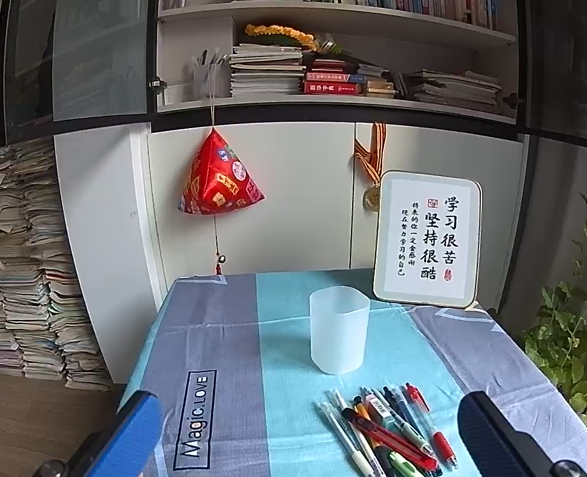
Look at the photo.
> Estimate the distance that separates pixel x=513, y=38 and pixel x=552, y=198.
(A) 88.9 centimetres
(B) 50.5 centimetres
B
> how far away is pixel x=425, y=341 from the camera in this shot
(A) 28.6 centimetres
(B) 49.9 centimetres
B
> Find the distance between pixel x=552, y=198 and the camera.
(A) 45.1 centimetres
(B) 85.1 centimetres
B
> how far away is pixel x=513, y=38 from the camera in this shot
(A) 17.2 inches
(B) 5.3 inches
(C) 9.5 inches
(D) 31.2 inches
D
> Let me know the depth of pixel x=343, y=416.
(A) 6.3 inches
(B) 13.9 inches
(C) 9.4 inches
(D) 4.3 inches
B
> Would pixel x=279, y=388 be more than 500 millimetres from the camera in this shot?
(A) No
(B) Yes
A
